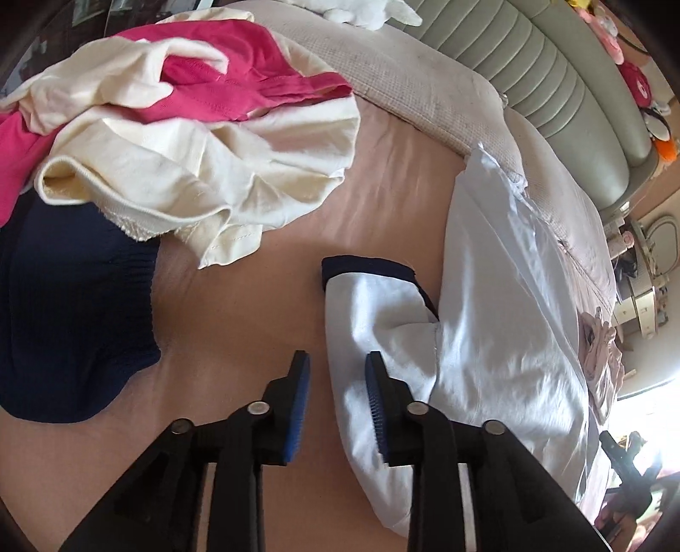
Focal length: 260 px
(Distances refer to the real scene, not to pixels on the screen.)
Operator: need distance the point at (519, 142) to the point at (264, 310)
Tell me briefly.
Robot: Straight line: 0.629 m.
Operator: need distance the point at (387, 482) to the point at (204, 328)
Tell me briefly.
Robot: Straight line: 0.128 m.
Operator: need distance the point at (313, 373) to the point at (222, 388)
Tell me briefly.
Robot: Straight line: 0.050 m.
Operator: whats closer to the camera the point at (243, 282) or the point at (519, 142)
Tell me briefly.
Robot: The point at (243, 282), by the look of it.
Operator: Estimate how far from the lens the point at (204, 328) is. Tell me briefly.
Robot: 0.126 m from the camera.
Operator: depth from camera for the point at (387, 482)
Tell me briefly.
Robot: Roughly 0.109 m.
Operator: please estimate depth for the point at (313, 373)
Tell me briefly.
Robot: 0.139 m.
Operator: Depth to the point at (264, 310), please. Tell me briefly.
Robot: Its depth is about 0.143 m.
